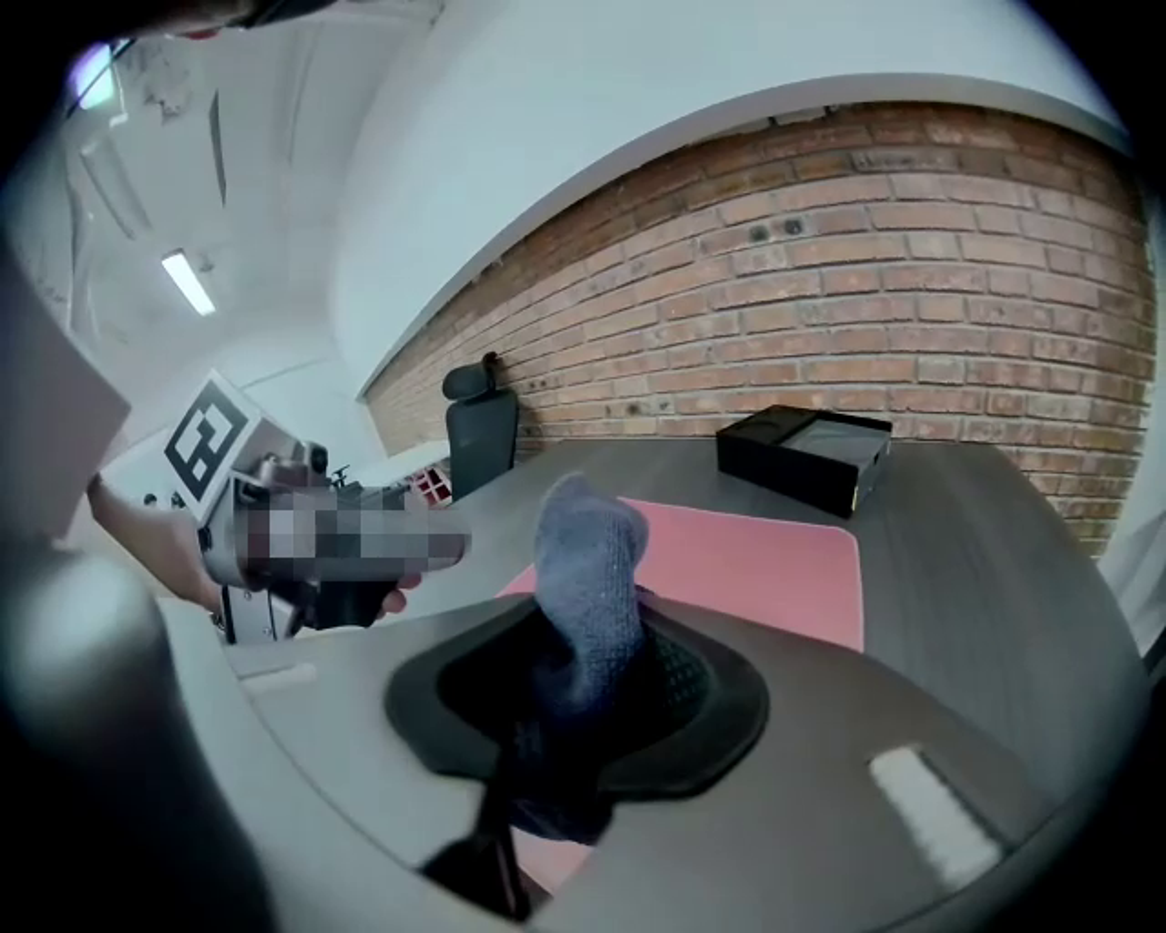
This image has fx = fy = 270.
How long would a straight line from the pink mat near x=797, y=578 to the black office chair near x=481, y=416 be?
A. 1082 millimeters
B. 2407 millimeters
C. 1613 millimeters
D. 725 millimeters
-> A.
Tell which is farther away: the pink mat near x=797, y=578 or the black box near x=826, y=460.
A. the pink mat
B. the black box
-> B.
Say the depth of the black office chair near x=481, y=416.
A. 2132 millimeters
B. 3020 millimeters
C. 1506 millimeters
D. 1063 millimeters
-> D.
